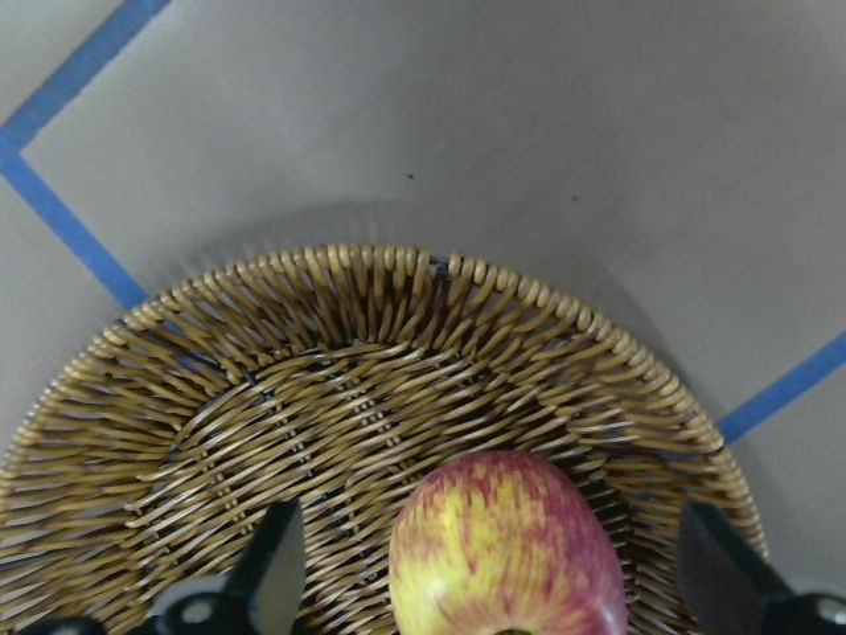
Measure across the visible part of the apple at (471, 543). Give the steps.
Physical size ≈ 6.3 cm
Edge pixels: (390, 543), (611, 543)
Apparent size = 611 − 390 = 221 px
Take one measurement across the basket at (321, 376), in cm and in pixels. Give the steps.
Physical size ≈ 20.5 cm
Edge pixels: (16, 439), (722, 439)
Apparent size = 722 − 16 = 706 px
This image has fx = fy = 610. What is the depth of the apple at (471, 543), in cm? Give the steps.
Distance from the camera = focal length × physical size ÷ apparent size = 610 × 6.3 ÷ 221 = 17.4 cm
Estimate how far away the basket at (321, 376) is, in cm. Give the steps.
Distance from the camera = focal length × physical size ÷ apparent size = 610 × 20.5 ÷ 706 = 17.7 cm
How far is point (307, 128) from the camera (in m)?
0.179
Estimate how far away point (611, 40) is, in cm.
18.0
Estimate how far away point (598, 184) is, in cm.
18.7
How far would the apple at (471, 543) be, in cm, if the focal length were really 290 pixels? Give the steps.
Distance from the camera = focal length × physical size ÷ apparent size = 290 × 6.3 ÷ 221 = 8.3 cm
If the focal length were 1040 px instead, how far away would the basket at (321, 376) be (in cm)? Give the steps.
Distance from the camera = focal length × physical size ÷ apparent size = 1040 × 20.5 ÷ 706 = 30.2 cm
